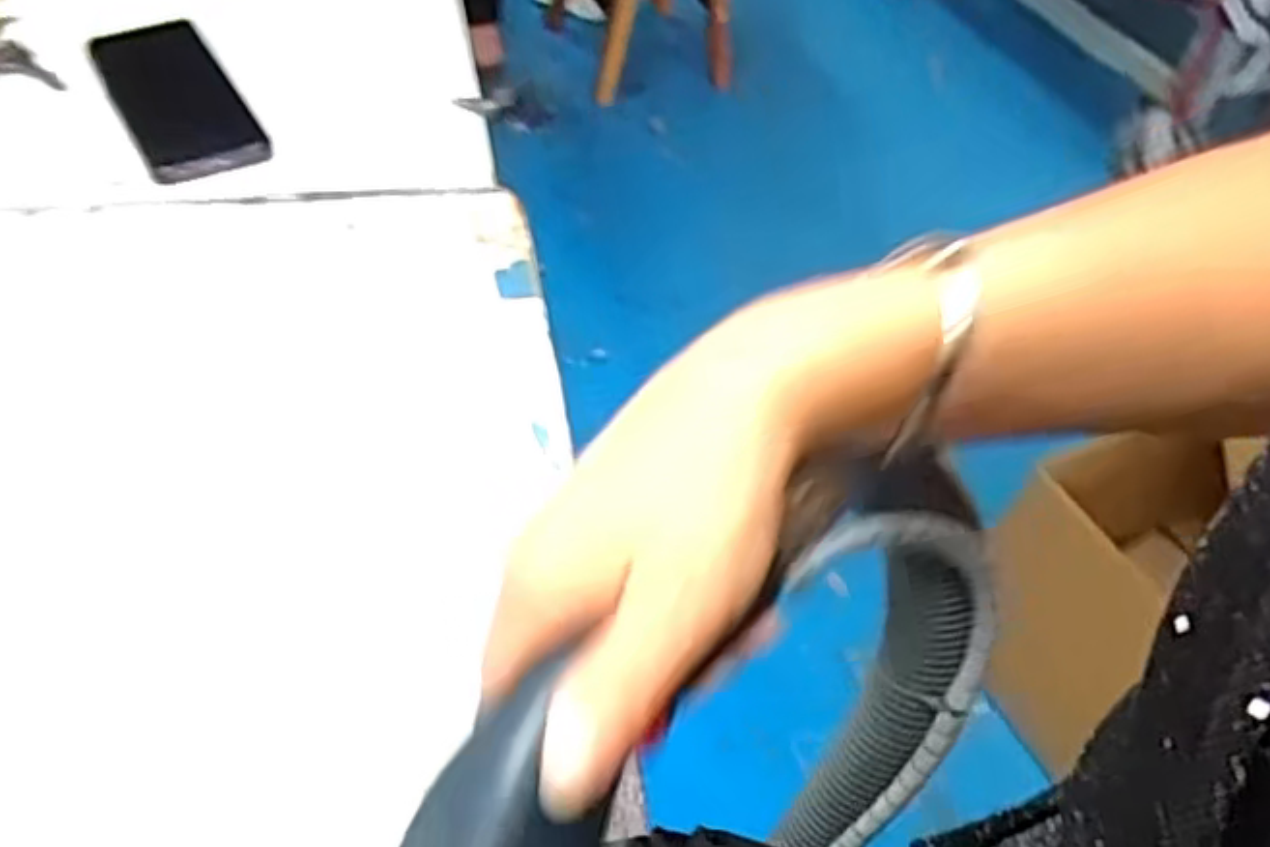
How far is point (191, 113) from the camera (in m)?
0.68
